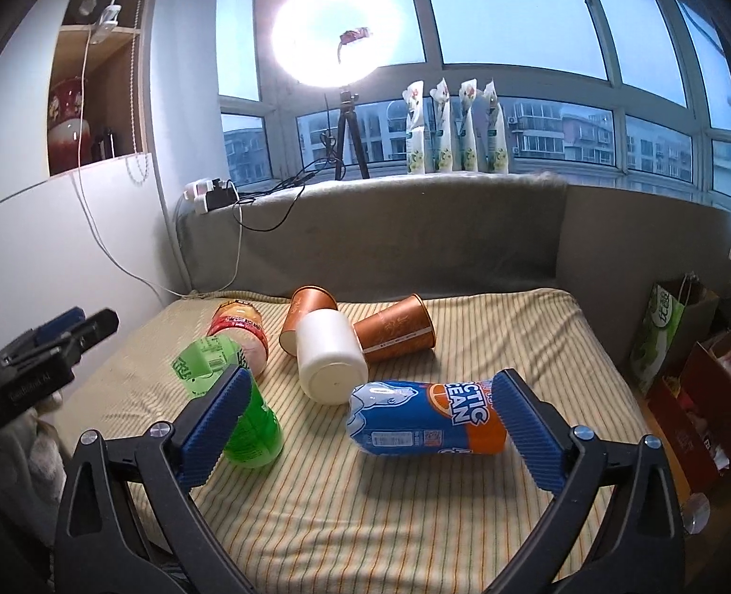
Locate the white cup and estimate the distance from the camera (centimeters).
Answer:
(332, 361), 26.7 centimeters

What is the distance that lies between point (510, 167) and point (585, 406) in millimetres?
509

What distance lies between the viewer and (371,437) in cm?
20.0

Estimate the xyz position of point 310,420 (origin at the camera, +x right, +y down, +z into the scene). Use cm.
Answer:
(-5.6, 12.6, 27.8)

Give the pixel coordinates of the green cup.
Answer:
(249, 415)

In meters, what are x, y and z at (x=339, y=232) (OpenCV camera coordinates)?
(-0.046, -0.115, 0.509)

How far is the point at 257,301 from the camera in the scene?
57.7cm

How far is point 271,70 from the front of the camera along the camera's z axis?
3.162 ft

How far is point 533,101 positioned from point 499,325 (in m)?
1.134

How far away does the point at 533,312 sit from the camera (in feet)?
1.226

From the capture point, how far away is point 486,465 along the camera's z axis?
7.79 inches

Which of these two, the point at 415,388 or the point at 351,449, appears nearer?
the point at 415,388

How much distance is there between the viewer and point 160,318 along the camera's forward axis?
526 mm

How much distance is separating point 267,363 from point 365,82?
1.169m

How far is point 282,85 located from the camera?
3.311 ft

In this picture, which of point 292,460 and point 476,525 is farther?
point 292,460

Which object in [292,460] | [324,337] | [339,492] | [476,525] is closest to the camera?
[476,525]

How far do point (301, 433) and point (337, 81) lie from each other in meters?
0.606

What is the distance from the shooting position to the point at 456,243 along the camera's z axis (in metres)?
0.474
